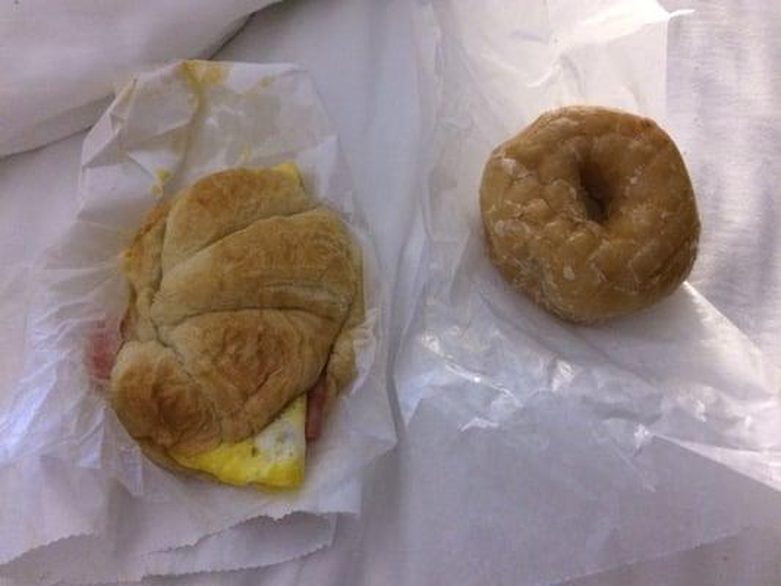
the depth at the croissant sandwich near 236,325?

Roughly 19 in.

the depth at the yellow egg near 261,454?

Roughly 19 in.

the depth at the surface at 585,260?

Roughly 20 in.

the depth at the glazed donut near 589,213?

Roughly 21 in.

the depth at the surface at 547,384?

Roughly 20 in.

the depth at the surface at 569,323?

Roughly 20 in.

